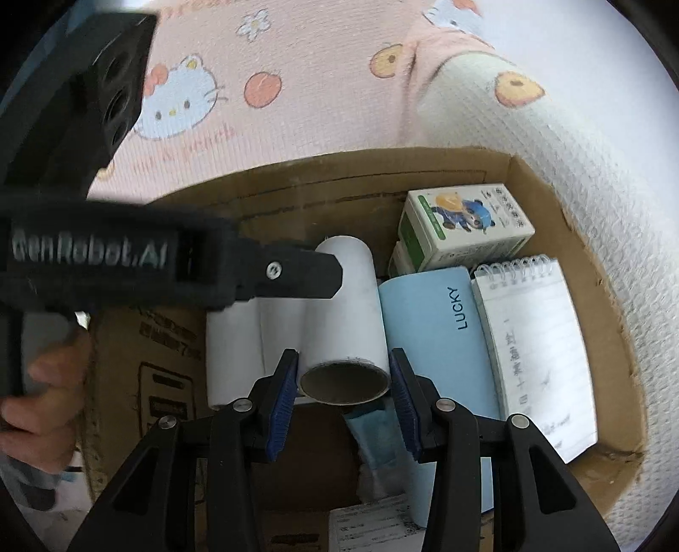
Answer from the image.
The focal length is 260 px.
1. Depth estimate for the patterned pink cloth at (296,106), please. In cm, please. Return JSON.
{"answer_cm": 35.8}
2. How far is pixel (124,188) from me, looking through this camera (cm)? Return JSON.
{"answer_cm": 35.9}
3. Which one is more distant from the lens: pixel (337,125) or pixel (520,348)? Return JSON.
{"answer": "pixel (337,125)"}
